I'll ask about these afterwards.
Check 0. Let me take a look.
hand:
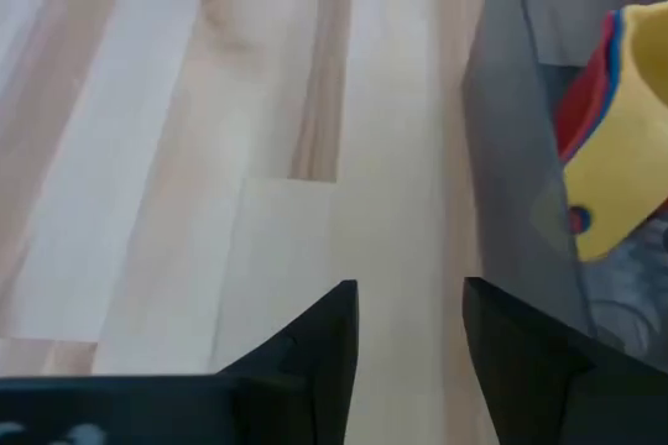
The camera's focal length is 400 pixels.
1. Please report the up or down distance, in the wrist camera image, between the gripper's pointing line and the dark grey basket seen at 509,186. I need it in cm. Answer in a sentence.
The up/down move of the end effector in its own frame that lines it up with the dark grey basket seen at 509,186 is 1.5 centimeters up.
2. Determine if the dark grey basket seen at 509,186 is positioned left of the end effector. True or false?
False.
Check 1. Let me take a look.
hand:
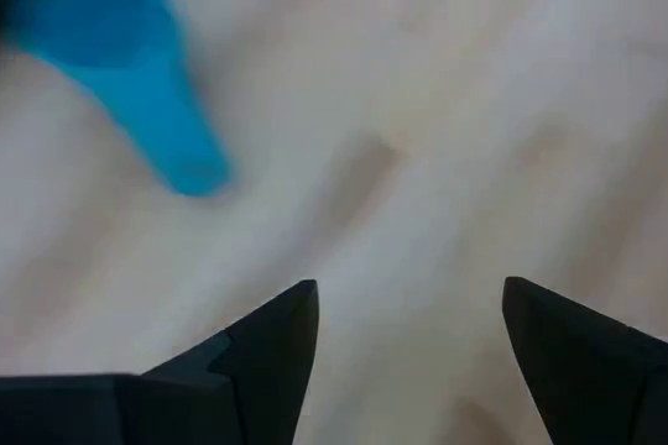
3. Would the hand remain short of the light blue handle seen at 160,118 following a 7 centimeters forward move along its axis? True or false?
True.
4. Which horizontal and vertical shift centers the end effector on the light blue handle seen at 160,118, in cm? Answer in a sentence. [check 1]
Lining up the fingers on the light blue handle seen at 160,118 means moving them 11.2 centimeters left and 4.0 centimeters up.
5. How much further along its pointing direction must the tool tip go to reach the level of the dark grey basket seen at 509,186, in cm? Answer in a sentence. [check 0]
Projected onto the approach axis, the distance from the fingertips to the dark grey basket seen at 509,186 comes to 6.6 centimeters.
